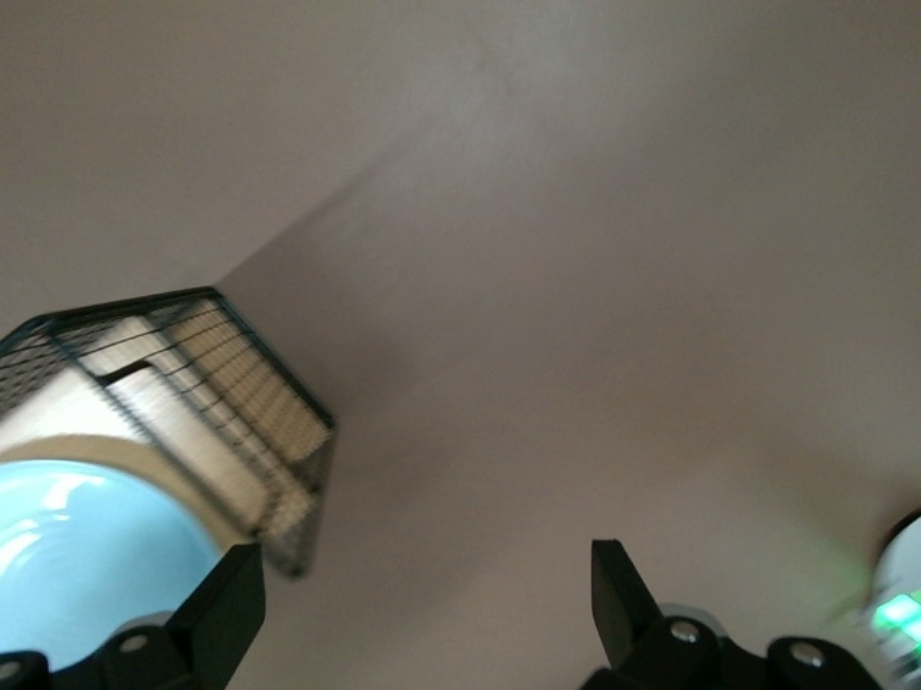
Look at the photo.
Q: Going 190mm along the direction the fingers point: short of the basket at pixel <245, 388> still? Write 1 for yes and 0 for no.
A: 1
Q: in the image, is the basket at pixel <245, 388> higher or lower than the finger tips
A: higher
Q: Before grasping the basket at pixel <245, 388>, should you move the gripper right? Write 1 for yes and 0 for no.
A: 0
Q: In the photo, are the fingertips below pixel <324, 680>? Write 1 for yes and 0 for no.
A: 0
